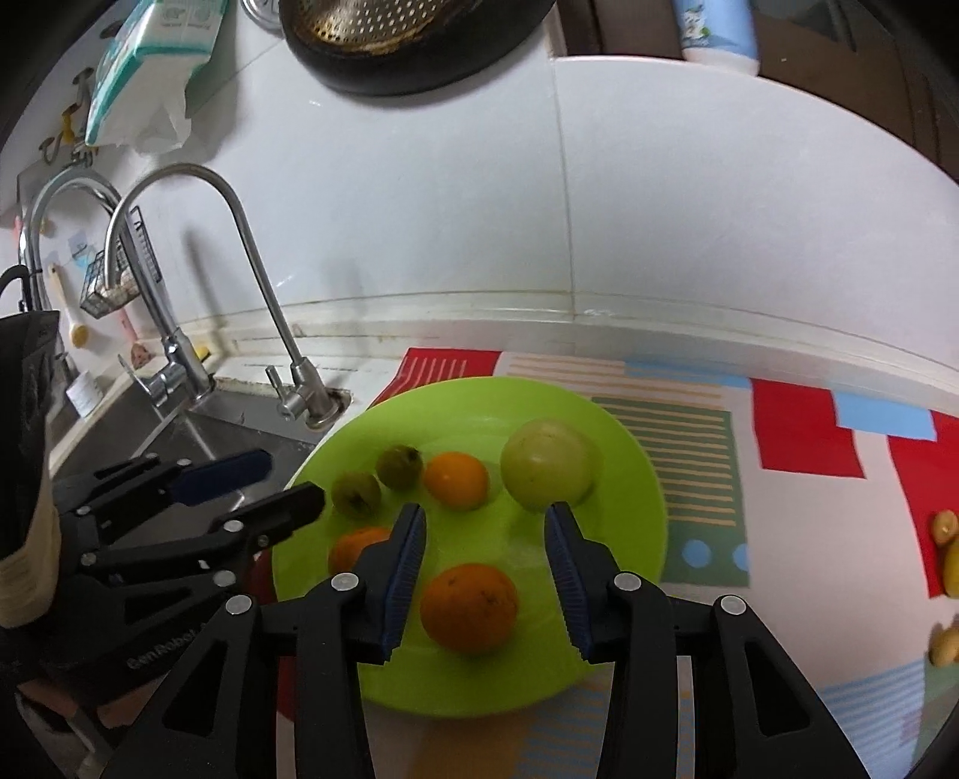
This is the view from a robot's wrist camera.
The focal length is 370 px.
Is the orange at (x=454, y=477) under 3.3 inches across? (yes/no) yes
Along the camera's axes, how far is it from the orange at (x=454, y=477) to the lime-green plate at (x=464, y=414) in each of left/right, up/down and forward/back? right: 0.1 inches, up: 1.3 inches and forward: 2.4 inches
